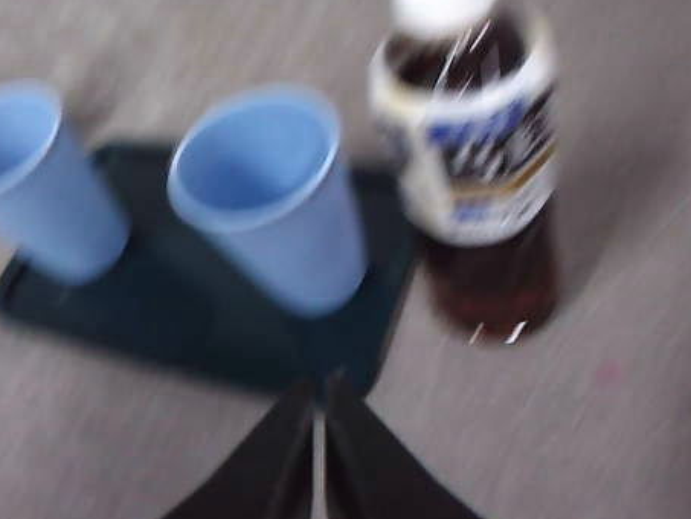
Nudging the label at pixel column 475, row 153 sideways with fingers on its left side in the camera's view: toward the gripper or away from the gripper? Away from the gripper
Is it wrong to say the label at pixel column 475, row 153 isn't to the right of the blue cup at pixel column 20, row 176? Yes
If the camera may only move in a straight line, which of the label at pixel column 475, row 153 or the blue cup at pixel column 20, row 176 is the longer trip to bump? The blue cup
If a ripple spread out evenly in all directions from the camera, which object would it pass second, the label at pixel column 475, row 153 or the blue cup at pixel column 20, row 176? The blue cup
